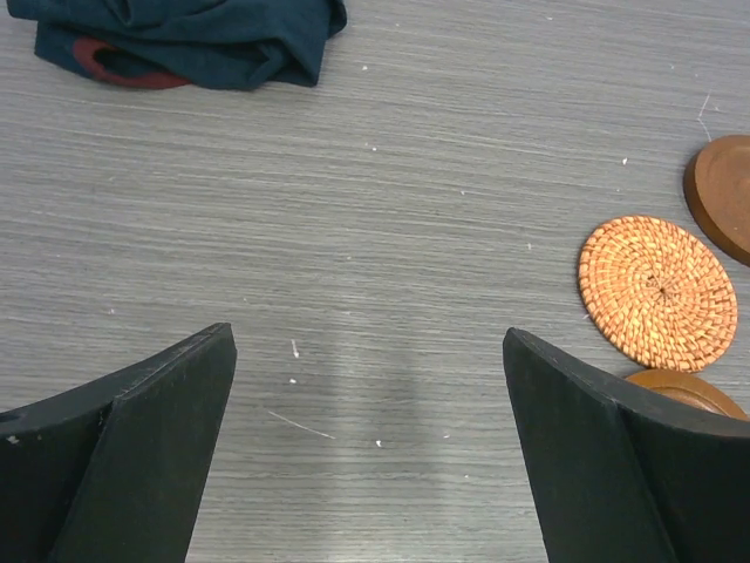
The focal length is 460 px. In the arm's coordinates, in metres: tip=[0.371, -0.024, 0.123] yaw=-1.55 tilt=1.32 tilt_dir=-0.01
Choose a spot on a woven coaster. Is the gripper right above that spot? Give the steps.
Woven coaster: at (656, 292)
Where the gripper would land: (345, 399)
Offset right in the picture ≈ 0.194 m
Offset up in the picture ≈ 0.070 m
Picture right, in the arm's axes = (cos(yaw), sin(yaw)) = (cos(-1.55), sin(-1.55)) = (0.021, -1.000)
Picture up, in the arm's axes = (-sin(yaw), cos(yaw)) = (1.000, 0.021)
Move = offset right × picture right + offset up × picture up = 0.194 × (0.021, -1.000) + 0.070 × (1.000, 0.021) = (0.074, -0.193) m
New position = tip + move = (0.371, -0.024) + (0.074, -0.193) = (0.445, -0.217) m
Length of the move = √(0.074² + (-0.193)²) = 0.207 m
Lined up (within 0.02 m)? 0.207 ≥ 0.02, so no
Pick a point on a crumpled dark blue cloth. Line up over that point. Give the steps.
Crumpled dark blue cloth: at (189, 40)
Where the gripper would land: (345, 399)
Offset right in the picture ≈ -0.109 m
Offset up in the picture ≈ 0.210 m
Picture right, in the arm's axes = (cos(yaw), sin(yaw)) = (cos(-1.55), sin(-1.55)) = (0.021, -1.000)
Picture up, in the arm's axes = (-sin(yaw), cos(yaw)) = (1.000, 0.021)
Move = offset right × picture right + offset up × picture up = -0.109 × (0.021, -1.000) + 0.210 × (1.000, 0.021) = (0.208, 0.113) m
New position = tip + move = (0.371, -0.024) + (0.208, 0.113) = (0.579, 0.089) m
Length of the move = √(0.208² + 0.113²) = 0.237 m
Lined up before the move (within 0.02 m)? 0.237 ≥ 0.02, so no
